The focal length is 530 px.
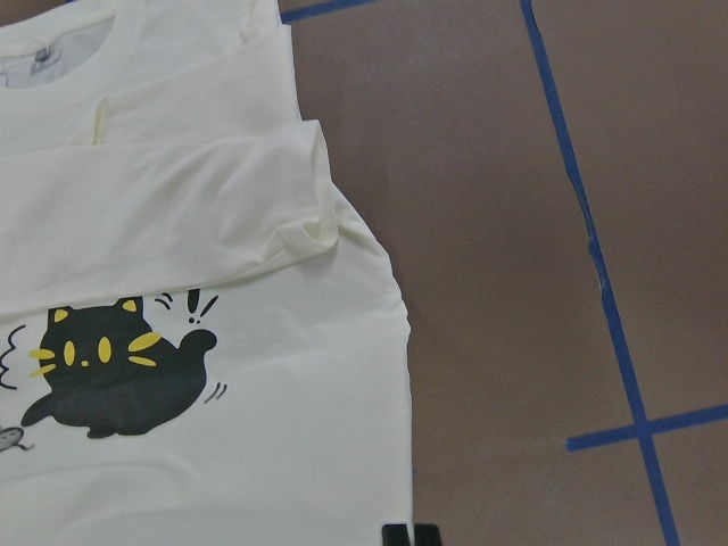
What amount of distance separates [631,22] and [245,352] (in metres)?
0.419

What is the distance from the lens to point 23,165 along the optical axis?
17.87 inches

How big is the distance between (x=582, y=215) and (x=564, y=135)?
0.223ft

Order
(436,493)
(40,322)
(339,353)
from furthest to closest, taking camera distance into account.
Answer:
(40,322) → (436,493) → (339,353)

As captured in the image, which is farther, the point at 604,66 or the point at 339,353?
the point at 604,66

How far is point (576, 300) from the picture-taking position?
1.363 ft

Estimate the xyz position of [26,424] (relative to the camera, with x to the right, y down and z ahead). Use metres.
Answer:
(-0.256, 0.116, 0.396)

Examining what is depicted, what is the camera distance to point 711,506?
1.277 ft

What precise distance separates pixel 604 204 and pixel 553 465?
0.688 feet

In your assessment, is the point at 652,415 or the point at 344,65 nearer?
the point at 652,415

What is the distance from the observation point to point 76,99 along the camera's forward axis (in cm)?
45.8

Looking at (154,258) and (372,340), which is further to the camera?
(154,258)

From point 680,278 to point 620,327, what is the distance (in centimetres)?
6.2

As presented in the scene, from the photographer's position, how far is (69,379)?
16.06 inches

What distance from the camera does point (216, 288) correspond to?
0.416 meters

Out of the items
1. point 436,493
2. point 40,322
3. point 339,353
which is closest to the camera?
point 339,353

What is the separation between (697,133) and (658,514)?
0.301 m

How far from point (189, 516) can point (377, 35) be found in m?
0.404

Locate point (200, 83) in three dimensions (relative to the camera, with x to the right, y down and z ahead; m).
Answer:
(-0.141, -0.161, 0.450)

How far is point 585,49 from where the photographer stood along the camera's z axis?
0.441 metres

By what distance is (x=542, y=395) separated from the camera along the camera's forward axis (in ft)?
1.337

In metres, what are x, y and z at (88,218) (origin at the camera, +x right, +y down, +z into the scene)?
(-0.231, -0.044, 0.437)

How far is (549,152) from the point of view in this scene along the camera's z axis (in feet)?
1.415
